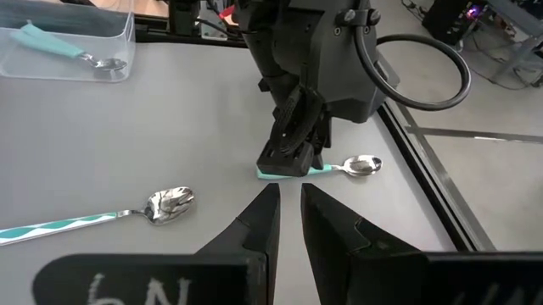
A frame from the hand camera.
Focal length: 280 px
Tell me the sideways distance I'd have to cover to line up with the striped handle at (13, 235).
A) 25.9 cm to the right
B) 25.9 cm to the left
B
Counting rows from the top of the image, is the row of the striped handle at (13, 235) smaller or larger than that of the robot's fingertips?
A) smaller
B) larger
B
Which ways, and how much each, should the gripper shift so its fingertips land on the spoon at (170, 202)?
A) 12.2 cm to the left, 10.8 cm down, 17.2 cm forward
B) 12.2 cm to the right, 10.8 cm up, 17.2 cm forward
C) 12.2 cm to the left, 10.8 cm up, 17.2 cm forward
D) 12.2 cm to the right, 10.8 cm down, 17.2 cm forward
A
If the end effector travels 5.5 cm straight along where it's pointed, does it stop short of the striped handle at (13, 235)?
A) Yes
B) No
A
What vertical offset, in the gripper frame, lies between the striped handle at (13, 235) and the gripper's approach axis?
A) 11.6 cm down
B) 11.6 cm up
A
